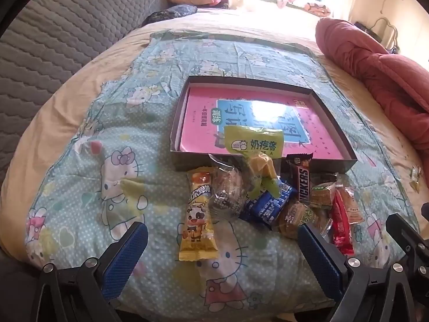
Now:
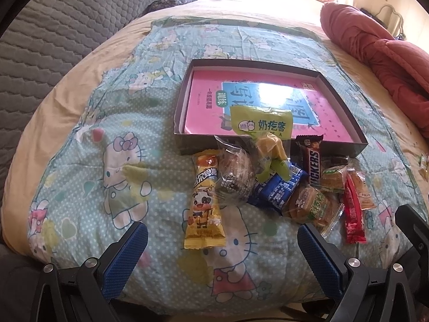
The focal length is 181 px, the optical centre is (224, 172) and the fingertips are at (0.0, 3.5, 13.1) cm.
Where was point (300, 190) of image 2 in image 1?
[289, 206]
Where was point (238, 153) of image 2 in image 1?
[230, 172]
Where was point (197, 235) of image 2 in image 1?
[191, 248]
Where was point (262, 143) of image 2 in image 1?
[254, 162]
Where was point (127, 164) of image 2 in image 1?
[125, 178]
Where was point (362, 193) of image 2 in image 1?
[350, 208]
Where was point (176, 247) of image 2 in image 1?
[171, 259]
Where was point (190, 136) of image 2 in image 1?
[185, 154]
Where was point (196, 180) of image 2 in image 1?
[190, 196]
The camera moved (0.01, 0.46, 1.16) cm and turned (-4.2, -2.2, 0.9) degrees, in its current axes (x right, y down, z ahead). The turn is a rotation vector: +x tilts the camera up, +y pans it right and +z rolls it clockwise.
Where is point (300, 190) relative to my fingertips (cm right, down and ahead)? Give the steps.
Same point in image 1: (289, 206)
Lens distortion: small
Corrected for the turn = (289, 206) rotated by (4.2, 2.2, -0.9) degrees = (297, 192)
Shift in x = 297 − 300 = -3 px, too small to triangulate
Depth by eye ≈ 19.7 cm
Right of the camera ≈ 8.9 cm
Down from the camera ≈ 2.1 cm
From the fingertips = (right, down, depth) − fingertips = (8.9, 2.1, 19.7) − (0.0, 3.5, 13.1) = (8.9, -1.4, 6.6) cm
If I closed now, would that point be between the fingertips? no
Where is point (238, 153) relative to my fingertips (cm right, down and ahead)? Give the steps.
Same point in image 1: (230, 172)
Lens distortion: small
Corrected for the turn = (230, 172) rotated by (4.2, 2.2, -0.9) degrees = (237, 159)
Shift in y = 159 − 153 = 6 px, too small to triangulate
Depth by eye ≈ 18.9 cm
Right of the camera = (x − centre x) × depth / focal length = (238 − 224) × 18.9 / 181 = 1.5 cm
Down from the camera = (y − centre y) × depth / focal length = (153 − 172) × 18.9 / 181 = -2.0 cm
From the fingertips = (right, down, depth) − fingertips = (1.5, -2.0, 18.9) − (0.0, 3.5, 13.1) = (1.5, -5.5, 5.8) cm
If I closed now, would that point be between the fingertips? no
